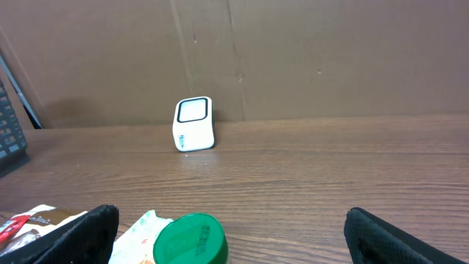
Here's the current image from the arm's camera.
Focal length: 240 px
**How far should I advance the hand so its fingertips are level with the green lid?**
8.1 cm ahead.

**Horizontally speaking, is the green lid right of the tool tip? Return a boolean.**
false

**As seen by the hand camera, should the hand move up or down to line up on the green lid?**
Go down to aim at the green lid.

